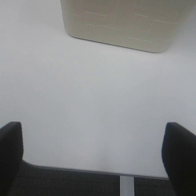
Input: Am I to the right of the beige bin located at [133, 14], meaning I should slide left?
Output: no
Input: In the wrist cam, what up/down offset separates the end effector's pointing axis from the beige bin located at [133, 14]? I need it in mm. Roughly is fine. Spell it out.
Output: up forty-three millimetres
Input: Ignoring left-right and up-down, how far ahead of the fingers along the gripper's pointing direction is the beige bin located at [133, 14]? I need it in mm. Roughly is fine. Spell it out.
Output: two hundred twenty-three millimetres
